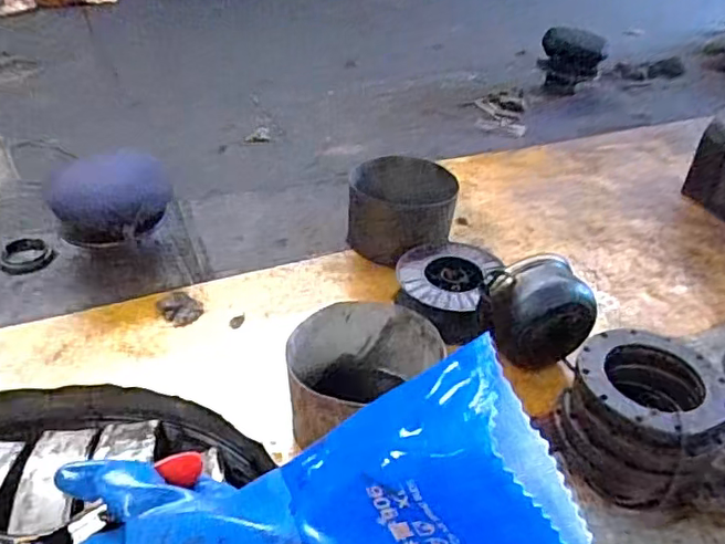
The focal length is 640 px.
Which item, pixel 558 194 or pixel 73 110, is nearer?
pixel 558 194

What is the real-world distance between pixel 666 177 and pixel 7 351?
204.0cm

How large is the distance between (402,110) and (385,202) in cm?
88.7

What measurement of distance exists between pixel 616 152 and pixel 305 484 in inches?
88.76

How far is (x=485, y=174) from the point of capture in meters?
2.092

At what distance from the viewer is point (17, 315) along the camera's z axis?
1463mm

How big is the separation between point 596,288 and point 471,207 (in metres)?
0.427

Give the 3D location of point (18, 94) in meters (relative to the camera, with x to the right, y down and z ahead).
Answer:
(-1.201, -0.619, 2.263)

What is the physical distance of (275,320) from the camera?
147.4cm

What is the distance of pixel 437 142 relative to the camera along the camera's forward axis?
2227 millimetres

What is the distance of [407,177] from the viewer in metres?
1.682

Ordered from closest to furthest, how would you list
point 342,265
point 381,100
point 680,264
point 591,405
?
point 591,405, point 342,265, point 680,264, point 381,100

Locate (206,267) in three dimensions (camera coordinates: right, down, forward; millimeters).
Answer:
(-390, -12, 1614)

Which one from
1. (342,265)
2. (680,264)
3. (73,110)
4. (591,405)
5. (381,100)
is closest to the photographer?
(591,405)

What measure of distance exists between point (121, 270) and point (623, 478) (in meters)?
1.190

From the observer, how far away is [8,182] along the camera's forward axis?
1.807m

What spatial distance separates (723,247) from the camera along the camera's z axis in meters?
1.916

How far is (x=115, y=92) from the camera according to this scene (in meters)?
2.325

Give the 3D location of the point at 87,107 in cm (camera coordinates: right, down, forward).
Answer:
(-93.9, -56.2, 221.7)

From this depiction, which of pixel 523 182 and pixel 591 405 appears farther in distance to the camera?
pixel 523 182

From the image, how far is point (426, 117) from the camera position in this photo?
2.384m

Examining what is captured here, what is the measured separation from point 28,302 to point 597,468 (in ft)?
4.162

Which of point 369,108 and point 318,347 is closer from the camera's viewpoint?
point 318,347
